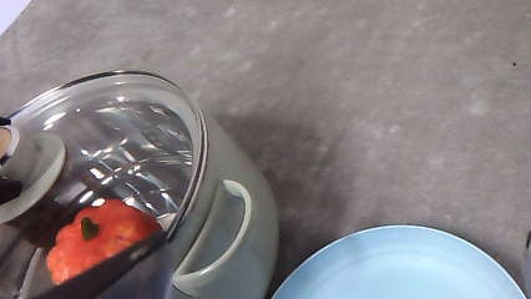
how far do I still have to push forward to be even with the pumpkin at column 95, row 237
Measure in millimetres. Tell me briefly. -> Still 220 mm.
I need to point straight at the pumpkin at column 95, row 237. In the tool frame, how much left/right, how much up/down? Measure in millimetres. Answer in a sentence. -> It's 173 mm left and 130 mm down.
